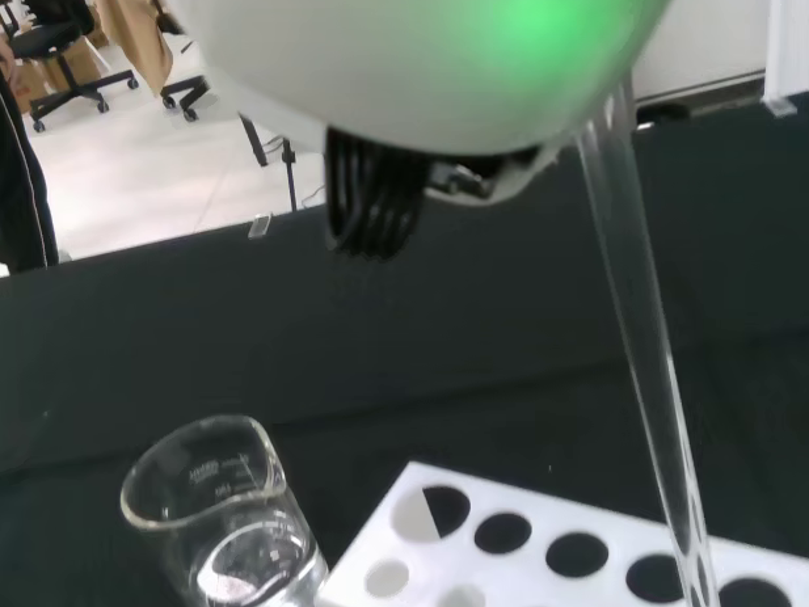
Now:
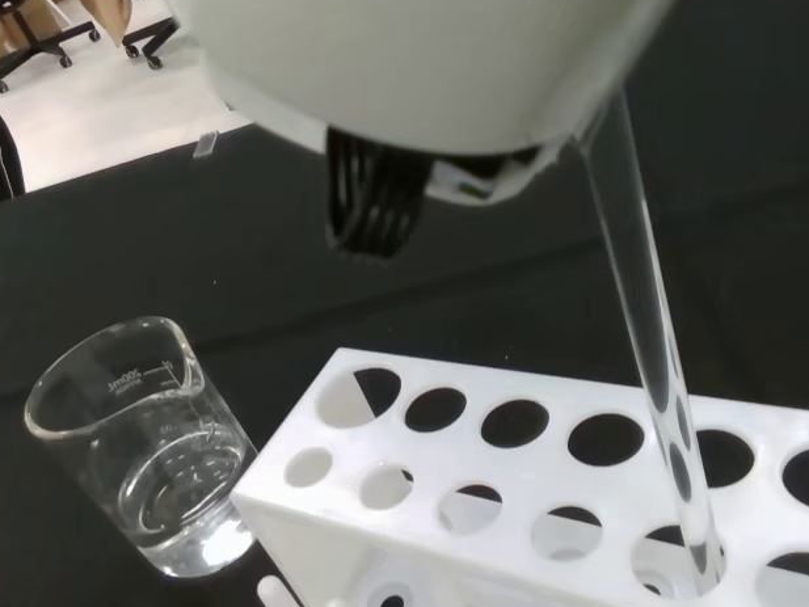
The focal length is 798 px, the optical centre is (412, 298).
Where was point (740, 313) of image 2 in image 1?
[770, 447]
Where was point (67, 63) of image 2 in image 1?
[104, 108]
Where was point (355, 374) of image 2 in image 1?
[425, 490]
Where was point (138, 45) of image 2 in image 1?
[175, 96]
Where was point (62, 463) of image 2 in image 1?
[152, 550]
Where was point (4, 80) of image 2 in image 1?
[42, 120]
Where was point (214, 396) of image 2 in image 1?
[288, 495]
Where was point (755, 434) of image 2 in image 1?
[792, 587]
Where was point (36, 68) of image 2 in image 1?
[73, 111]
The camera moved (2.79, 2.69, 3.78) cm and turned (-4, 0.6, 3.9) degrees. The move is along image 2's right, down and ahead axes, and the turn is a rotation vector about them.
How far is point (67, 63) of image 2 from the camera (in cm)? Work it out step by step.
In image 1: (104, 108)
Lens distortion: small
With the camera's turn undone = (104, 108) rotated by (4, -0.6, -3.9) degrees = (74, 70)
Shift in x = 74 - 67 = 7 px, too small to triangulate
Depth by eye: about 452.2 cm
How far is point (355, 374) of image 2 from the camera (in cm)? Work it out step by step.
In image 1: (425, 490)
Lens distortion: small
With the camera's turn undone = (425, 490) rotated by (4, -0.6, -3.9) degrees = (427, 431)
Shift in x = 427 - 355 = 72 px
Pixels from centre = 427 - 412 = 15 px
Depth = (focal length * move right - pixels from centre * move ahead) / shift = (798 * 2.79 - 15 * 3.78) / 72 = (2226.42 - 56.7) / 72 = 2169.72 / 72 = 30.1 cm
